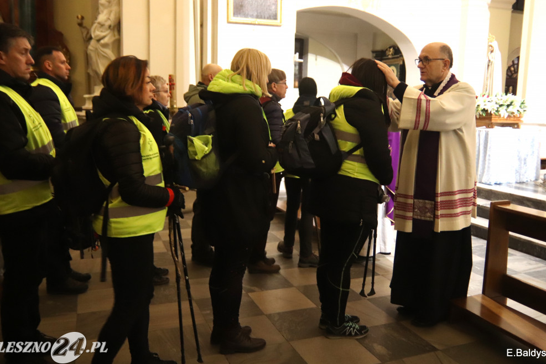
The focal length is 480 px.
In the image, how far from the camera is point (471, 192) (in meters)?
3.01

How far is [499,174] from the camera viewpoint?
22.0ft

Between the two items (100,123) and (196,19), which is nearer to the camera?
(100,123)

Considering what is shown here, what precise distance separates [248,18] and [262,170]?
5.49m

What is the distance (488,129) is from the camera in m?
6.74

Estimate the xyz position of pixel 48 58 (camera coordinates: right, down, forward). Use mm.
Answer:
(-1542, -849, 3270)

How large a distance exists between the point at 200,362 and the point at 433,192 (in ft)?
5.59

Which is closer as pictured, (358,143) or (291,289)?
(358,143)

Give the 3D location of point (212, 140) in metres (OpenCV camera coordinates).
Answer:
(-0.30, -0.21, 2.38)

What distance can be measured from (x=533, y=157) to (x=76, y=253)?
6.39 m

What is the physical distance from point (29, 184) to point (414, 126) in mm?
2145

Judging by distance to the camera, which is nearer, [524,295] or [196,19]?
[524,295]

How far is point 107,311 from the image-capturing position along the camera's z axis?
3.15 m

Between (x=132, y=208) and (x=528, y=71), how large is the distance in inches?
371

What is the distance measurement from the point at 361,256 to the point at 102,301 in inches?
88.4

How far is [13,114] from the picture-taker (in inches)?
88.7

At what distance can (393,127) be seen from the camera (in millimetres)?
3345

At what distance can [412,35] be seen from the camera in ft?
30.9

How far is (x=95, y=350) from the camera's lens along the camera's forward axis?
6.51 ft

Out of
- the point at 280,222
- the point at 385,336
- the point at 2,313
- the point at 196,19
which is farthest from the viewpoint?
the point at 196,19

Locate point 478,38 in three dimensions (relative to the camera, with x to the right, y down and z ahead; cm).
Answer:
(416, -290, 959)

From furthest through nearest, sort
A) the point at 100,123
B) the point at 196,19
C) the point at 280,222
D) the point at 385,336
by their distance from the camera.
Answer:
the point at 196,19 > the point at 280,222 > the point at 385,336 > the point at 100,123

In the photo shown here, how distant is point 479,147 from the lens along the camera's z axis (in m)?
6.81
